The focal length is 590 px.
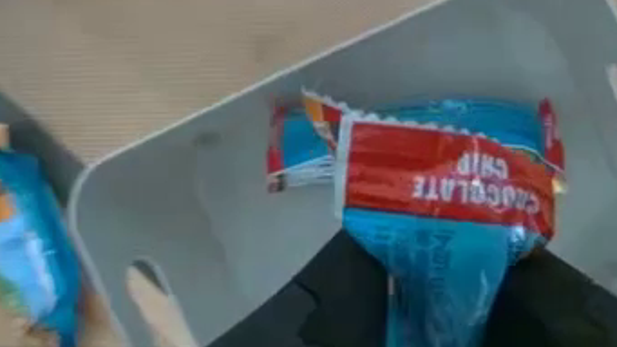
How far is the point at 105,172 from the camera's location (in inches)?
8.59

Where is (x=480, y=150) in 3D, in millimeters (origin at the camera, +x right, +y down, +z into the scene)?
(22, -3, 73)

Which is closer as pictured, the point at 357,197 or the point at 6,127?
the point at 357,197

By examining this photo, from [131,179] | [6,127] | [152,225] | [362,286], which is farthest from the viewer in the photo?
[6,127]

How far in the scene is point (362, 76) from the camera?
0.828ft

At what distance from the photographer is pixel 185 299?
0.291 m

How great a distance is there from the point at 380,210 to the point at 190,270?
229 mm

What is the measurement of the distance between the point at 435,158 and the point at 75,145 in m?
0.269

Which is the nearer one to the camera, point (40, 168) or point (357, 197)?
point (357, 197)

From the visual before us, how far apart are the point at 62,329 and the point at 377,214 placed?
0.920 ft

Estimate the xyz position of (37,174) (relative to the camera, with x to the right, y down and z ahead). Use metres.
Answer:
(-0.133, 0.000, 0.307)

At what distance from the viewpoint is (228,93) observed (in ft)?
0.925

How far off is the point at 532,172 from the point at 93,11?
0.263m

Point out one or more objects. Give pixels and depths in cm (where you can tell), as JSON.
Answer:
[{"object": "matching bar", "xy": [303, 143]}, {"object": "blue-red bar", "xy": [438, 223], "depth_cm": 7.3}]

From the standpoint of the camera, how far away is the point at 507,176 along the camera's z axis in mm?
72

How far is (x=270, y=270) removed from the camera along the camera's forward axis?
29.5 centimetres

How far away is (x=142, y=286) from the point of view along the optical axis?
0.317 meters

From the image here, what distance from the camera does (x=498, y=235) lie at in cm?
7.2
